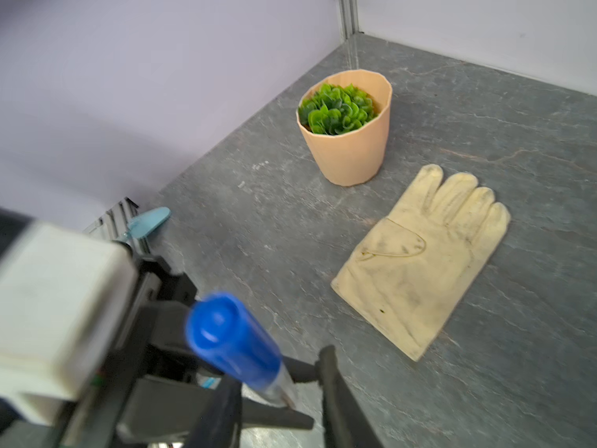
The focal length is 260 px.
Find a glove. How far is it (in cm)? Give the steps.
Position in the image: (412, 268)
Opposite edges: (372, 324), (477, 182)
Size in the image = sqrt((477 - 372)**2 + (324 - 182)**2) = 177 px
True size ~ 23.6 cm
Distance = focal length * true size / size in the image = 260 * 23.6 / 177 = 34.7 cm
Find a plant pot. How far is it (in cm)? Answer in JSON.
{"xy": [349, 154], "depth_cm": 37.8}
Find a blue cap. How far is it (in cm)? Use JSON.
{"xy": [241, 358], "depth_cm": 7.1}
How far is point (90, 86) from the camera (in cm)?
50.4
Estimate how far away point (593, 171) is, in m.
0.341
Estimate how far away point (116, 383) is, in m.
0.109
